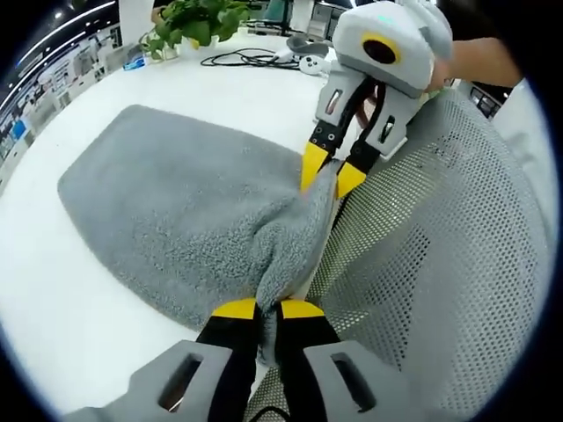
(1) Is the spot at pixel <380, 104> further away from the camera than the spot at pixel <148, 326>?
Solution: yes
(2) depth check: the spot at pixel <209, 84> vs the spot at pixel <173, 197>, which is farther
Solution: spot at pixel <209, 84>
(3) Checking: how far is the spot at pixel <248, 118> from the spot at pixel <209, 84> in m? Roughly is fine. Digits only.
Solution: 0.17
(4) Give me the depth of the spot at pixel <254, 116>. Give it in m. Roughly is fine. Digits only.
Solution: 0.24
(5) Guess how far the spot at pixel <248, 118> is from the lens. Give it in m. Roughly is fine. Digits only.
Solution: 0.24
